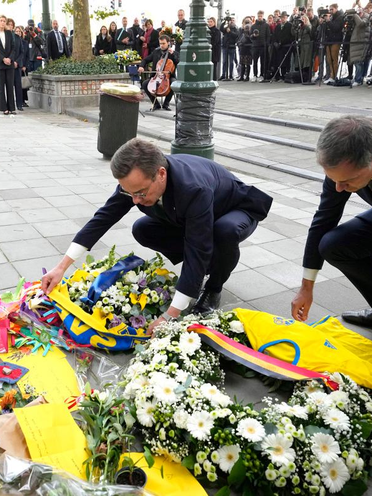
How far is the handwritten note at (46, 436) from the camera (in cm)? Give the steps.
Opposite edges: (54, 403), (82, 479)
Physical span ≈ 33.0 cm
Span in the image = sqrt((82 - 54)^2 + (479 - 403)^2) = 81 px
Focal length ≈ 550 px
Distance from the camera = focal length * physical span / span in the image = 550 * 33.0 / 81 = 224.1 cm
